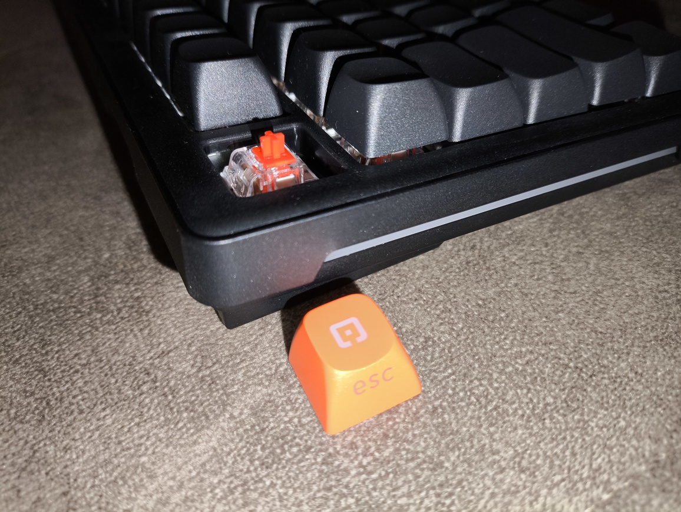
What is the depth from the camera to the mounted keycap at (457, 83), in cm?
10.4
